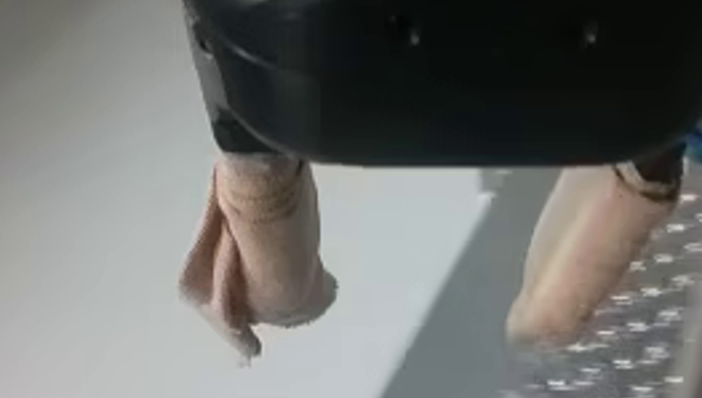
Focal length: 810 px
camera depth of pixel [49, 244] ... 1.5 m.
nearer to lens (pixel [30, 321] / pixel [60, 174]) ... Pixel [30, 321].
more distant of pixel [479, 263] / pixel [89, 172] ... Pixel [89, 172].
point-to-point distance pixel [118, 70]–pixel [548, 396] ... 1.7 m.
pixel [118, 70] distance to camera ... 1.8 m.
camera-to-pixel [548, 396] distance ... 0.3 m.
